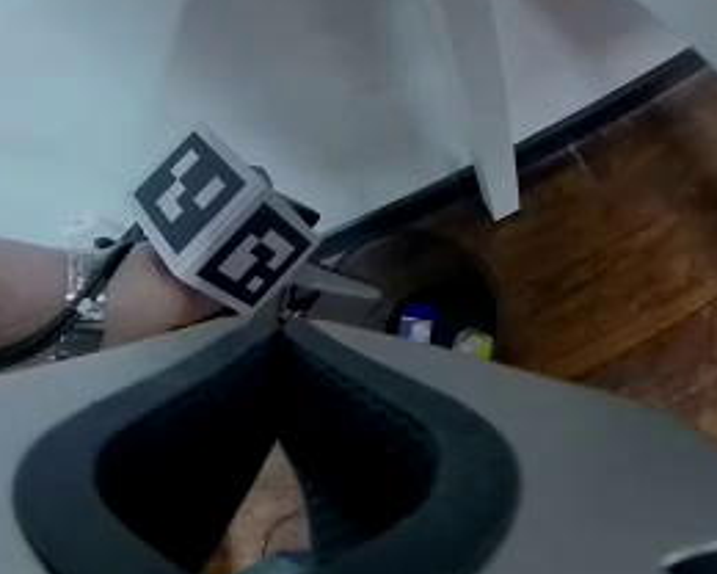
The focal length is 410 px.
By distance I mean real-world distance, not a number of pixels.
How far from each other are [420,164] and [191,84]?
1.342ft

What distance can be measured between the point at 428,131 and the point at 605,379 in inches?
19.52

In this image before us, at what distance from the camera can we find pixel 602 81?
0.628 meters

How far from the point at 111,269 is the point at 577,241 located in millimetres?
748

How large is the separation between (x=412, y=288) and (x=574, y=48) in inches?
19.81

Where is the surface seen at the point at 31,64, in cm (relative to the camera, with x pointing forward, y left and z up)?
(29.3, 32.6, 19.4)

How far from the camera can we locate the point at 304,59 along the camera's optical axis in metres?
0.400

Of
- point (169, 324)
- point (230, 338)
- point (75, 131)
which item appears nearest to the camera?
point (230, 338)

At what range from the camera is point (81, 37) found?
0.286 m

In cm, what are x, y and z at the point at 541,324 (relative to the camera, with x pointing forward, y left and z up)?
(73.9, -31.2, -7.5)

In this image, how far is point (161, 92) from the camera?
0.381m

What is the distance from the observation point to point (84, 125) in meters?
0.390

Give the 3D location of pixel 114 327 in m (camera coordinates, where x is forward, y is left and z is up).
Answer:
(0.222, 0.135, -0.030)

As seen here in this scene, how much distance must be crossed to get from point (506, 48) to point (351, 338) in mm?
530

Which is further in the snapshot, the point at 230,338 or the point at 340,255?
the point at 340,255

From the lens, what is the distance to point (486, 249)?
79.4 cm

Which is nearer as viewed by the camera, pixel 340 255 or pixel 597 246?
pixel 597 246

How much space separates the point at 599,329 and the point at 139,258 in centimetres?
71.9

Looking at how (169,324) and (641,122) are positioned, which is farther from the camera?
(641,122)

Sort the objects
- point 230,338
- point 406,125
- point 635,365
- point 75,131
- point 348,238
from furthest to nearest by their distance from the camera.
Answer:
point 348,238, point 635,365, point 406,125, point 75,131, point 230,338

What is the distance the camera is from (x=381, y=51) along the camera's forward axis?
42.0 cm

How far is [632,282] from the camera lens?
0.696 metres

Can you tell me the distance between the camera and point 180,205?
0.675 feet
